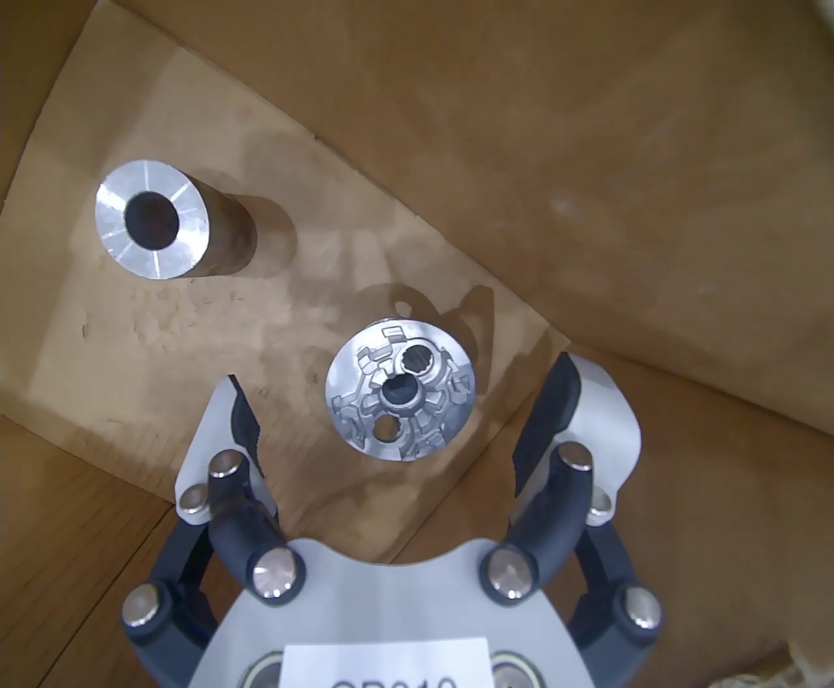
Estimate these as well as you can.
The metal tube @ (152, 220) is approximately 1.5 inches in width.
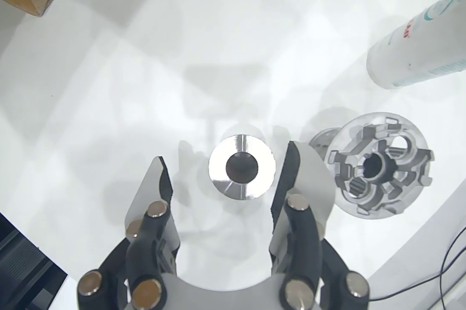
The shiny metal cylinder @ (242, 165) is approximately 1.6 inches in width.
